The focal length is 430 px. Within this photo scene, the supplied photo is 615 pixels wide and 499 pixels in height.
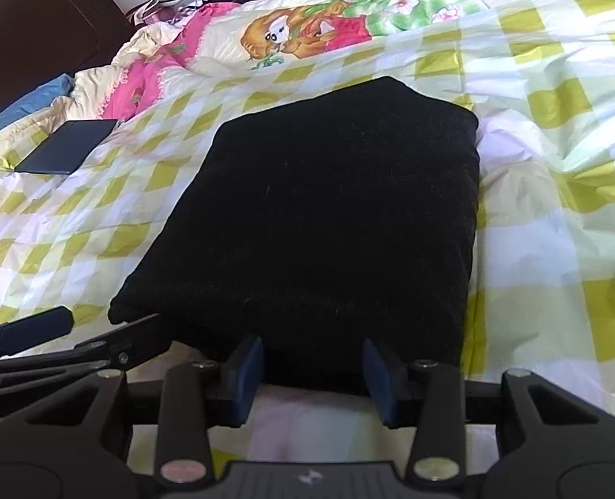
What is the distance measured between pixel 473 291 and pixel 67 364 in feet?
0.65

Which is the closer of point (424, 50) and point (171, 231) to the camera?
point (171, 231)

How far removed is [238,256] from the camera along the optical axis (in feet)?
0.80

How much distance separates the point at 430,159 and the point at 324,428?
0.18 metres

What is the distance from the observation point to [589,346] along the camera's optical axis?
0.16 meters

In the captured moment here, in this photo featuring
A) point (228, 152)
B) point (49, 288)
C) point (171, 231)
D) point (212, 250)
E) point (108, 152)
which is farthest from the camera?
point (108, 152)

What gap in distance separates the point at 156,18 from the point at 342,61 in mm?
1337

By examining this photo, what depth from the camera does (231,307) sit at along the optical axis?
0.684 feet

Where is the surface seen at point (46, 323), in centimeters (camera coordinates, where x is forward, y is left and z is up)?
(22.3, 15.8, -4.5)

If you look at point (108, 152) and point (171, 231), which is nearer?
point (171, 231)

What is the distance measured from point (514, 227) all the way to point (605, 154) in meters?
0.10

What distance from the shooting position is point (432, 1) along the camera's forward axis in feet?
1.89

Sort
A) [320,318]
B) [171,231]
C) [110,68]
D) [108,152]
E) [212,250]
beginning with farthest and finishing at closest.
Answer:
[110,68] → [108,152] → [171,231] → [212,250] → [320,318]

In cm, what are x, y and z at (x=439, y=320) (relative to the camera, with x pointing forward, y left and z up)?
(18.0, -5.8, -3.1)

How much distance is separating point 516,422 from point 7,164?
97.8 cm

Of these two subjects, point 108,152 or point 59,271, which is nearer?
point 59,271

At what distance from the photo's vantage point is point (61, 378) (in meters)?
0.12

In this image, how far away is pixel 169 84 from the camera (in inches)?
31.49

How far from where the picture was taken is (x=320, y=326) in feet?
0.62

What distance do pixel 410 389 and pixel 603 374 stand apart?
120 millimetres

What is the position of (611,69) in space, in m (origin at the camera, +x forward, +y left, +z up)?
(0.290, -0.273, 0.161)

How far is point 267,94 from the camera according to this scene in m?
0.53

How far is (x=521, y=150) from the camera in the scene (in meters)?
0.28
